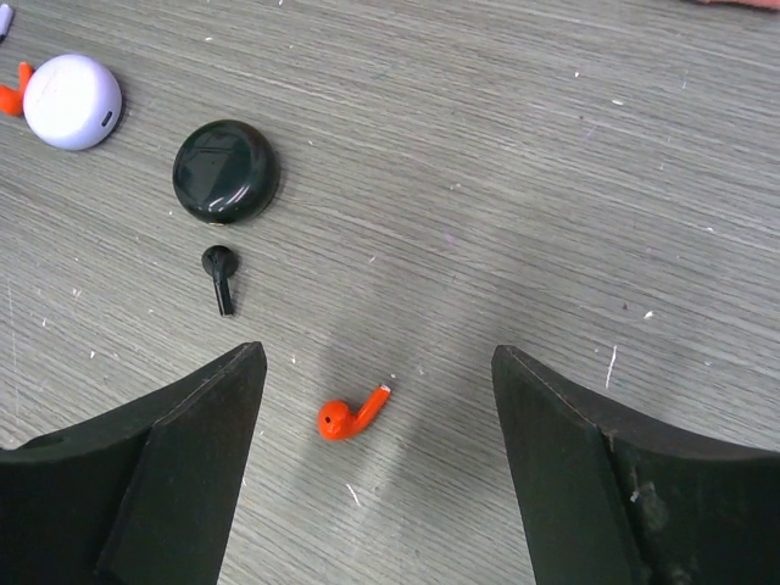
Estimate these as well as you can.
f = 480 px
1. Lateral offset direction of the orange earbud located at <336, 423> relative to the TCP: left or right?
[A] right
[B] left
[B]
